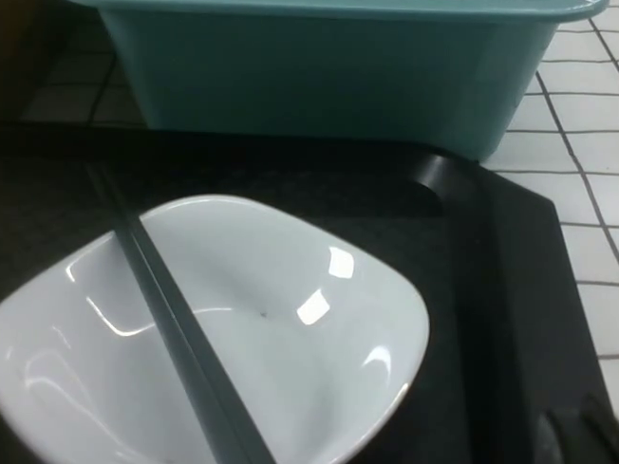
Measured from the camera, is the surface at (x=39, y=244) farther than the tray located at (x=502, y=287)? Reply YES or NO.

YES.

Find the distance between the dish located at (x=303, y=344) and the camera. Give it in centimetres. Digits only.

29.5

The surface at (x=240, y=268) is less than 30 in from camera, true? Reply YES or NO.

YES.

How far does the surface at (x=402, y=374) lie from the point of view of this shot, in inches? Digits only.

10.0

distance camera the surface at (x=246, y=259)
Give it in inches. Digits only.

12.5

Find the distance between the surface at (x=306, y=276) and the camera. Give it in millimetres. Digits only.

307

